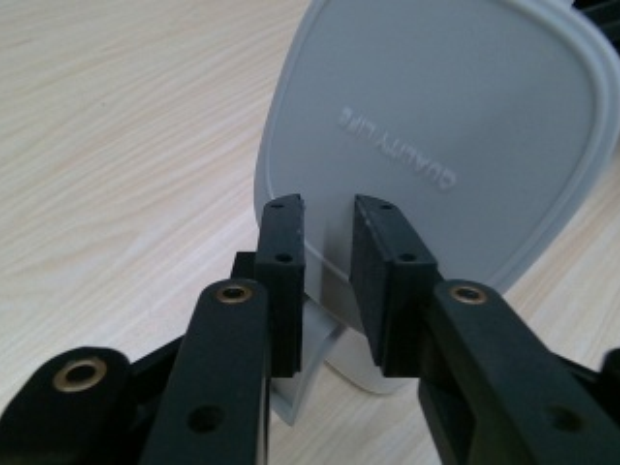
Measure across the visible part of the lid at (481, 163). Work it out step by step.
Actual span: about 9.0 cm
Edge pixels: (258, 163), (605, 163)
Apparent span = 605 - 258 = 347 px
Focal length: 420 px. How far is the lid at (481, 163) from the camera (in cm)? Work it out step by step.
Distance = focal length * actual span / apparent span = 420 * 9.0 / 347 = 10.9 cm
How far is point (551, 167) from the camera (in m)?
0.103
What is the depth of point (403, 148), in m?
0.119
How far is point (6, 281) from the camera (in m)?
0.230
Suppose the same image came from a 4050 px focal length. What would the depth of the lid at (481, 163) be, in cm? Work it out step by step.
Distance = focal length * actual span / apparent span = 4050 * 9.0 / 347 = 105.0 cm
